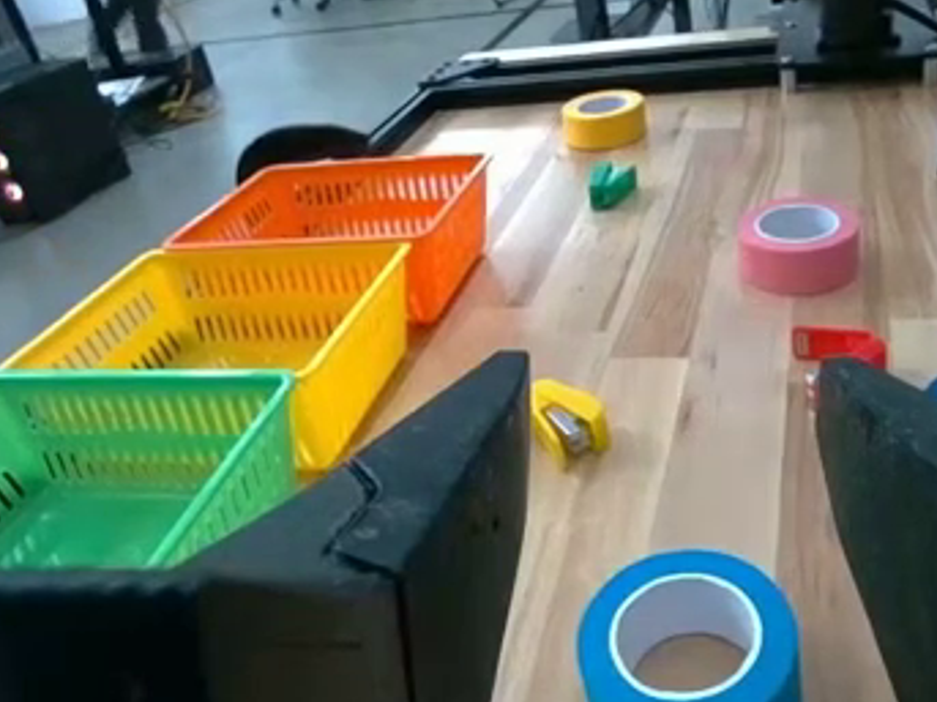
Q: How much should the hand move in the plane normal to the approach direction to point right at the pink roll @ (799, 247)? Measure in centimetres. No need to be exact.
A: 9 cm right, 9 cm down
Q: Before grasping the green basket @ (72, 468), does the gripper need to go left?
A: yes
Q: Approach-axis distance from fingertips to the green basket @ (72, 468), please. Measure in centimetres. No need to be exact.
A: 22 cm
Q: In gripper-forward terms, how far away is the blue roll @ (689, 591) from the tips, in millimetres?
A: 116 mm
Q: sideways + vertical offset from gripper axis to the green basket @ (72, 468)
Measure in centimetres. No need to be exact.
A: 23 cm left, 16 cm down
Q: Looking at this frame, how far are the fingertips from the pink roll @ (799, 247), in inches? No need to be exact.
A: 13 in
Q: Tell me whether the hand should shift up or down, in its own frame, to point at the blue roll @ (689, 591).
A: down
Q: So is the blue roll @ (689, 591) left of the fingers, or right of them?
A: right
